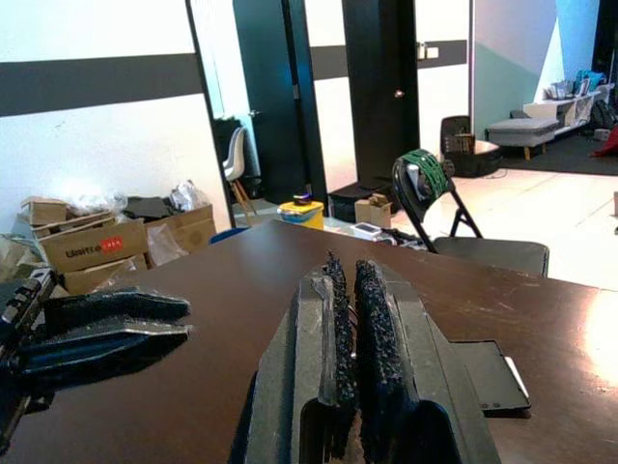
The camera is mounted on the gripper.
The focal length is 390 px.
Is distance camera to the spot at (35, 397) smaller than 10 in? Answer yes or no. yes
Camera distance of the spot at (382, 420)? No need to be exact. Approximately 7 cm.
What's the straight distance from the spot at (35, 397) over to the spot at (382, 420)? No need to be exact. Around 18 cm.
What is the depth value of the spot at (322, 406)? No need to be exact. Looks like 7 cm.
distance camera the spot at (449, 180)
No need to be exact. Maybe 118 cm.
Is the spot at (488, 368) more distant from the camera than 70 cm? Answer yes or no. no
